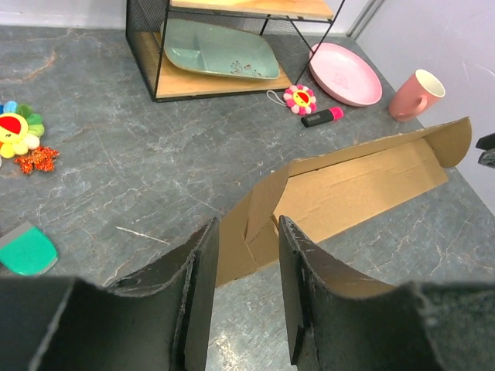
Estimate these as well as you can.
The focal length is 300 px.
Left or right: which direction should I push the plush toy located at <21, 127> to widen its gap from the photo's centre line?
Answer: Left.
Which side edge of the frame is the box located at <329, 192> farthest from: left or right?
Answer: Left.
